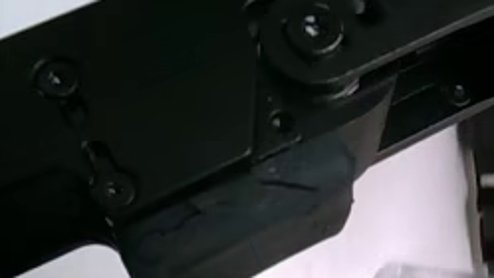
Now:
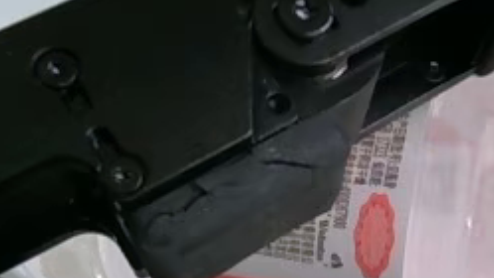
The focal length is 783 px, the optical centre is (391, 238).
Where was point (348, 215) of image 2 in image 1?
out of view
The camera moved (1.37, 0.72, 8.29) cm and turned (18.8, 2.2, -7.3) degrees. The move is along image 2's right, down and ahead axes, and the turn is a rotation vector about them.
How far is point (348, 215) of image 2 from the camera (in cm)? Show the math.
Match in image 1: out of view, so can't triangulate
Estimated depth: about 11.0 cm
